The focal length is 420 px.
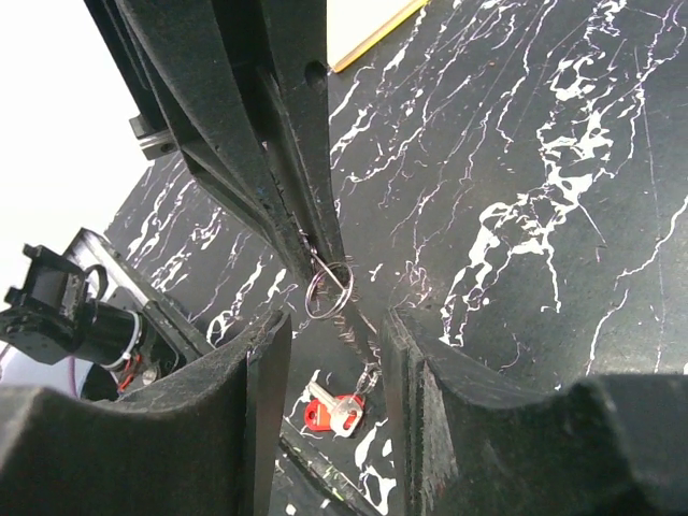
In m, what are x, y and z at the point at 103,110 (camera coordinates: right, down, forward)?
(-0.369, -0.233, 0.641)

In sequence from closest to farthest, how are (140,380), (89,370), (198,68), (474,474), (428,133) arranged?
(474,474) < (198,68) < (428,133) < (140,380) < (89,370)

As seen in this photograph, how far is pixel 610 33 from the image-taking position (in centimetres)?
31.1

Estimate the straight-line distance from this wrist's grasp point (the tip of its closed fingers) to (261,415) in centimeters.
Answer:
5.0

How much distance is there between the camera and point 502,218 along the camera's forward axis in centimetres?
29.3

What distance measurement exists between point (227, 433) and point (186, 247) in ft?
1.51

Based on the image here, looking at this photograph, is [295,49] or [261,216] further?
[261,216]

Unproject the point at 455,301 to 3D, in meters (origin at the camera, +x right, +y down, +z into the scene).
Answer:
(0.075, 0.027, 0.286)

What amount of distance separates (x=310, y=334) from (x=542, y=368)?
0.17 meters

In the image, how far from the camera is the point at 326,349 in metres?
0.33

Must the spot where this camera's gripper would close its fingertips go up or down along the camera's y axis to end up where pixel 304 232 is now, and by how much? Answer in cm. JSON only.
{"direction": "up", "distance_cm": 2.8}

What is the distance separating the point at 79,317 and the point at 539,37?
47.8 centimetres

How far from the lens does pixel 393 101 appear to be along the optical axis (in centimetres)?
41.1

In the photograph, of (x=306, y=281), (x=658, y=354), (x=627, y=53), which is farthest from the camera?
(x=627, y=53)

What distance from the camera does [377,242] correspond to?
0.34 metres

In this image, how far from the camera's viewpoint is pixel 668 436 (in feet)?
0.10

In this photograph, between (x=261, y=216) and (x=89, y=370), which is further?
(x=89, y=370)

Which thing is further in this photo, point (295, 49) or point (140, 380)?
point (140, 380)

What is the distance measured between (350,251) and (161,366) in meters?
0.23

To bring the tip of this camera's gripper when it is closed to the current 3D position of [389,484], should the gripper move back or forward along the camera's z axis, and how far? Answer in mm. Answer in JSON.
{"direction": "forward", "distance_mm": 106}

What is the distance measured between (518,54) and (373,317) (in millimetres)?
251

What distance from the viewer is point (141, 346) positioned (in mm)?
448

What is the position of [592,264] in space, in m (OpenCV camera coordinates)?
(0.146, 0.002, 0.248)

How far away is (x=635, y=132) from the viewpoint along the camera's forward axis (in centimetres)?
26.8

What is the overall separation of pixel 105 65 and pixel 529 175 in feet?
2.05

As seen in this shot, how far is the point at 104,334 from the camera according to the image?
0.42 m

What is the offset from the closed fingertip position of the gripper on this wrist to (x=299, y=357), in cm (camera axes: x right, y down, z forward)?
(-2.8, 5.9, 18.8)
